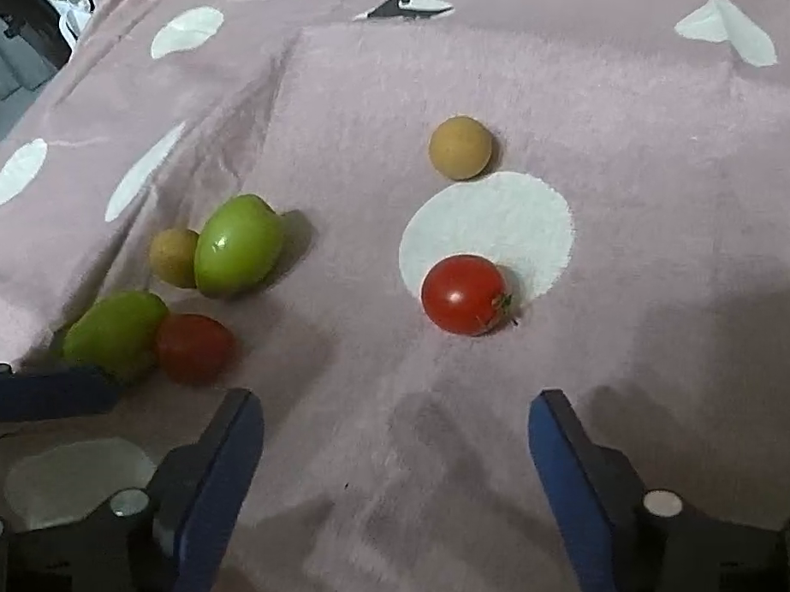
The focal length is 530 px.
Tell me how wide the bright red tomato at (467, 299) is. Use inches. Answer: About 1.1 in
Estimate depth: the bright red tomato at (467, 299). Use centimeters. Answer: About 16.7 cm
